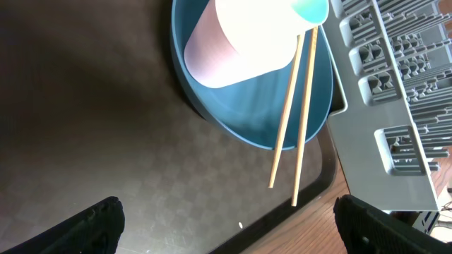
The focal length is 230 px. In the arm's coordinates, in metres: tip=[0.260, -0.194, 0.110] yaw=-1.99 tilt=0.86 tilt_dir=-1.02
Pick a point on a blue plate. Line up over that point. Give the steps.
Blue plate: at (241, 106)
Spot straight below the gripper: (149, 193)
Error right in the image ≈ 0.089 m
Error up in the image ≈ 0.089 m
Image right, in the arm's axes = (cos(yaw), sin(yaw)) = (cos(-1.99), sin(-1.99)) = (-0.407, -0.913)
Image up, in the arm's axes = (-sin(yaw), cos(yaw)) = (0.913, -0.407)
Move = error right × image right + error up × image up = 0.089 × (-0.407, -0.913) + 0.089 × (0.913, -0.407) = (0.045, -0.117) m
New position = tip + move = (0.260, -0.194) + (0.045, -0.117) = (0.305, -0.311) m
Length of the move = √(0.045² + (-0.117)²) = 0.125 m
Already lined up (within 0.02 m)? 0.125 ≥ 0.02, so no
